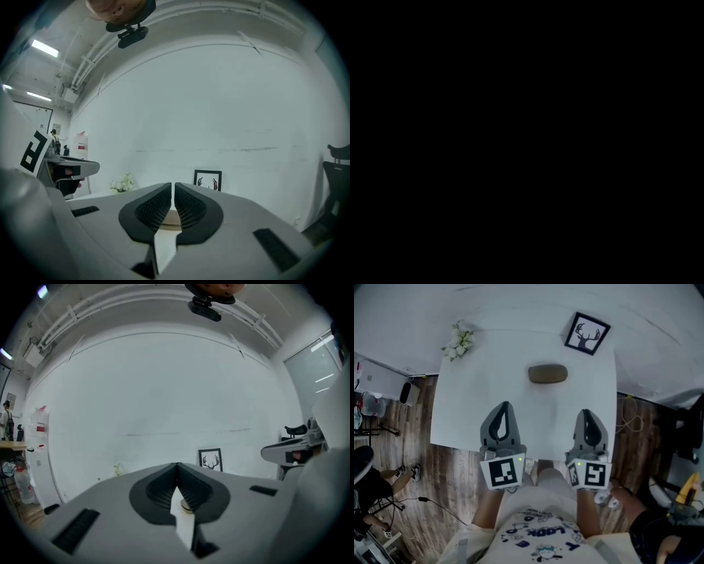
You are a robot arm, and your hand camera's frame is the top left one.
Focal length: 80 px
Prompt: From where this photo was taken, how far away is point (170, 140)? [cm] Just the number.
Response: 54.5

Prompt: Can you tell if point (199, 89) is more than 40 cm away from the camera?
Response: Yep.

Prompt: Work out how far point (232, 112) is from the camera's viewpoint. [cm] Just the number.
Response: 43.3

Prompt: How far away from the viewer does point (216, 164) sit? [cm] Just the number.
Response: 43.5

Prompt: How far into the scene is point (231, 115), counting from the camera? [cm] Just the number.
Response: 43.4

